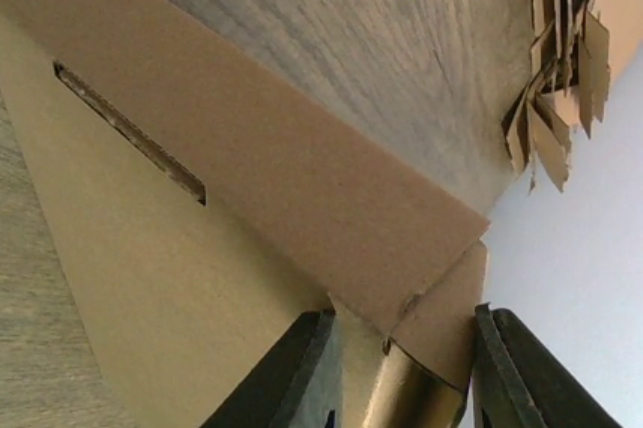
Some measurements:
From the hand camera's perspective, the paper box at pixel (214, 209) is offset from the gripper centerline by 16 millimeters up.
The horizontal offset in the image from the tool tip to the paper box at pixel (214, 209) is 33 millimeters to the left.
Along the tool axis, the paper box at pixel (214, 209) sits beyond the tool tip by 15 millimeters.
